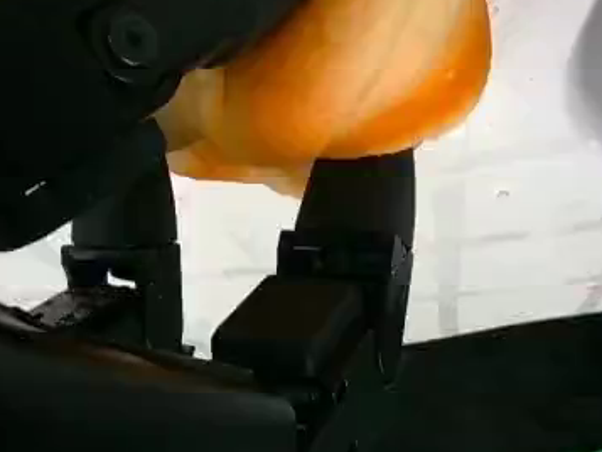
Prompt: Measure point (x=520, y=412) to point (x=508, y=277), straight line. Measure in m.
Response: 0.392 metres

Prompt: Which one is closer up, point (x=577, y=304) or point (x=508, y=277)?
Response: point (x=508, y=277)

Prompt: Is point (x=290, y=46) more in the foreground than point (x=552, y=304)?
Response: yes

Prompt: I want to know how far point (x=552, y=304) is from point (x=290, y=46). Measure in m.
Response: 0.342 metres

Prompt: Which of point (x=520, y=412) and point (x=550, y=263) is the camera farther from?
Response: point (x=520, y=412)

